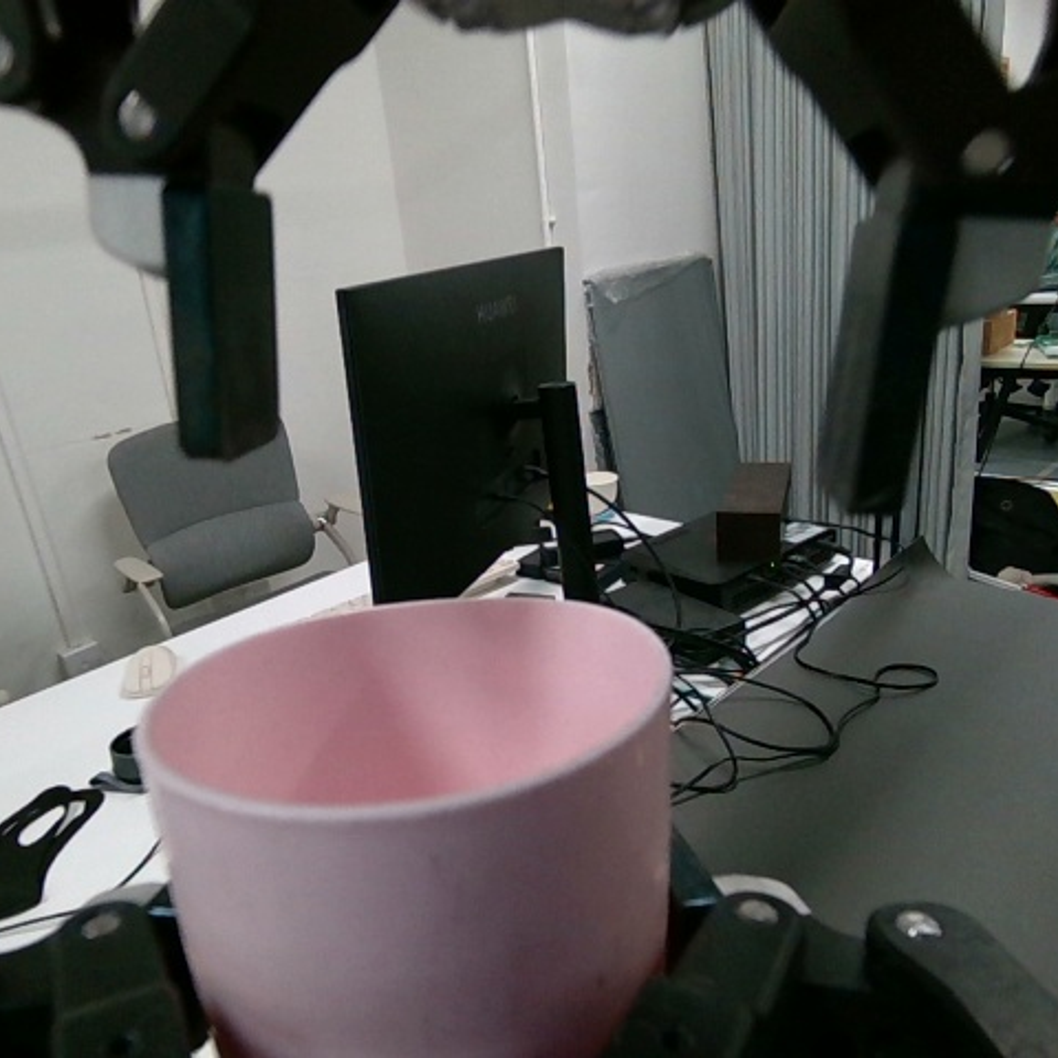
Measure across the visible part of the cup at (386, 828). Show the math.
True span ~ 6.1 cm
Edge pixels: (159, 828), (668, 828)
Span in the image = 668 - 159 = 509 px
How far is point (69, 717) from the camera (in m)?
1.03
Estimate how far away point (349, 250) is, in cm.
248.1
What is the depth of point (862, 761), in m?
0.77
